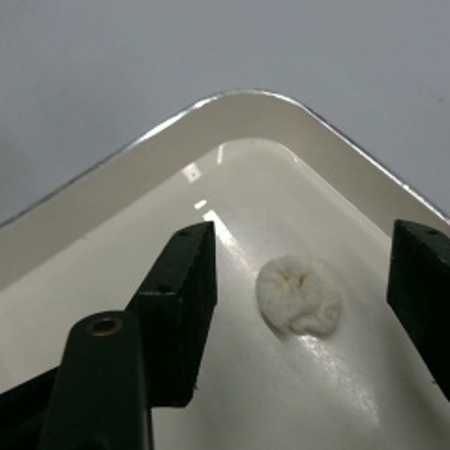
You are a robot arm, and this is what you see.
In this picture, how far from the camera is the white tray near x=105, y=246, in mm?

Close to 140 mm.

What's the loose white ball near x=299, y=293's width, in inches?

Around 0.9 in across.

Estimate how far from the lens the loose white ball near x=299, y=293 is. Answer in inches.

About 4.5 in.

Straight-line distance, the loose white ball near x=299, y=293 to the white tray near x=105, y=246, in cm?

About 7.1 cm, straight-line.

